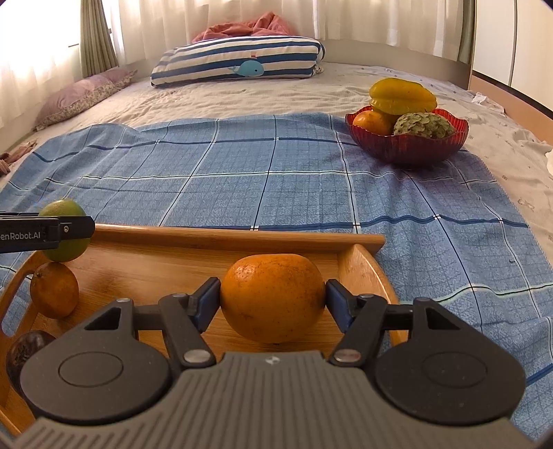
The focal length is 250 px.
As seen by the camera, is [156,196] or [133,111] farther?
[133,111]

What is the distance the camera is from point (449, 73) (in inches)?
43.14

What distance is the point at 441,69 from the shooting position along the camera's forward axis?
1097 millimetres

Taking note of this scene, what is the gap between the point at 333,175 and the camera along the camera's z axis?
0.34 m

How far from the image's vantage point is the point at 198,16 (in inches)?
42.76

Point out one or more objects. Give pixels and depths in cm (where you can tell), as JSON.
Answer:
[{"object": "small brownish-orange fruit", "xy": [54, 290]}, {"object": "red bowl", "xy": [408, 150], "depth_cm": 31.2}, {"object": "wooden tray", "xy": [194, 262], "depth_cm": 22.2}, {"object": "starfruit", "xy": [403, 96], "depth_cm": 34.0}, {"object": "dark fruit", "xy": [24, 349]}, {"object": "custard apple", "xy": [423, 125], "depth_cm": 30.2}]

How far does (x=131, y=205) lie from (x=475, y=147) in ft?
2.10

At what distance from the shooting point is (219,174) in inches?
13.54

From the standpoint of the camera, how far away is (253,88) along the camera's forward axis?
0.71 metres

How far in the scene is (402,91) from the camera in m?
0.34

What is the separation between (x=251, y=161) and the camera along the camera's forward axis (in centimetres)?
36.7

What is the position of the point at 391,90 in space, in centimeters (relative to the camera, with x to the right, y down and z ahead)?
(18.9, -20.7, 34.4)

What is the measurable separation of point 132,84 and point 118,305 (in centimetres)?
158.5

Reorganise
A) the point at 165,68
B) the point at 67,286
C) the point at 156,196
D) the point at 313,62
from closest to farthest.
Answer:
the point at 67,286
the point at 156,196
the point at 313,62
the point at 165,68

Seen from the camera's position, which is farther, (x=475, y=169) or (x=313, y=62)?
(x=313, y=62)

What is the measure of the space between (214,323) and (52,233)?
13.8cm

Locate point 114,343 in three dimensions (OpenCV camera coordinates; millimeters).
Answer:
(-43, 33, 54)

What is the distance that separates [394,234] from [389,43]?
1.40 meters
